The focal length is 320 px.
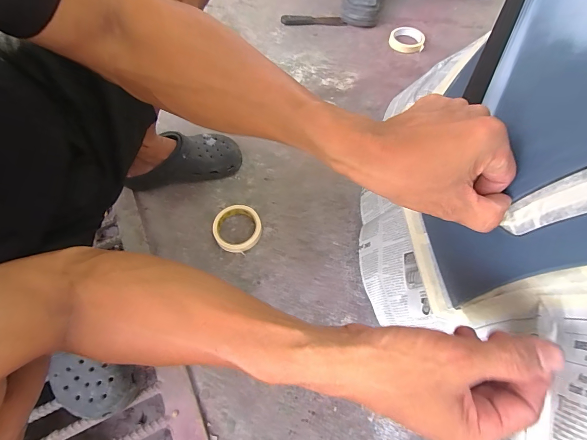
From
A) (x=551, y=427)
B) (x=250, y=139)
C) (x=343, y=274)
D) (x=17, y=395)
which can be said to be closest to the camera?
(x=551, y=427)

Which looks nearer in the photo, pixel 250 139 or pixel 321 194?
pixel 321 194

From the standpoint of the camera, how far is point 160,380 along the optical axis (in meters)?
0.51

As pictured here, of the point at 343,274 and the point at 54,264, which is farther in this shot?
the point at 343,274

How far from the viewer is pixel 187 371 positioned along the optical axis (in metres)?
0.52

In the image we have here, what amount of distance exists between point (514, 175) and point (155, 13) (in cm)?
29.3

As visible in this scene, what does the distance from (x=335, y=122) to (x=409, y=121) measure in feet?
0.18

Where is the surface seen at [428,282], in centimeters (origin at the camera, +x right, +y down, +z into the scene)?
(17.3, 8.1, 41.8)

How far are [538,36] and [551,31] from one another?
13 millimetres

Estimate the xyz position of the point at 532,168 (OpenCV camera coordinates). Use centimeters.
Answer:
(17.5, -3.8, 24.2)

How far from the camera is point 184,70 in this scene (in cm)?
24.7

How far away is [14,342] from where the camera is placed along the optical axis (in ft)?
0.66

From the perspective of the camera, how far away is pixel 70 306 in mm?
241

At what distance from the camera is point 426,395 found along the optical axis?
0.19 meters

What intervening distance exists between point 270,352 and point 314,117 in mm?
177

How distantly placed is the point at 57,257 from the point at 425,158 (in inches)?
12.07

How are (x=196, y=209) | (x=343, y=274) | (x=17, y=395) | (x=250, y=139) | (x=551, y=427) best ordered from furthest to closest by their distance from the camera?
(x=250, y=139)
(x=196, y=209)
(x=343, y=274)
(x=17, y=395)
(x=551, y=427)

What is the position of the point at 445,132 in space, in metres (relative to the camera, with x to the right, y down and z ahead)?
(0.106, -0.061, 0.228)

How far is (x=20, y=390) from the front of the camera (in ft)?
0.85

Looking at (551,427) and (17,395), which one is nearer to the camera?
(551,427)

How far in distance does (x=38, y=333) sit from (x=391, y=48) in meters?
1.07

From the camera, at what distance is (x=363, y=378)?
0.663 ft

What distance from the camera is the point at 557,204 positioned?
0.726 feet
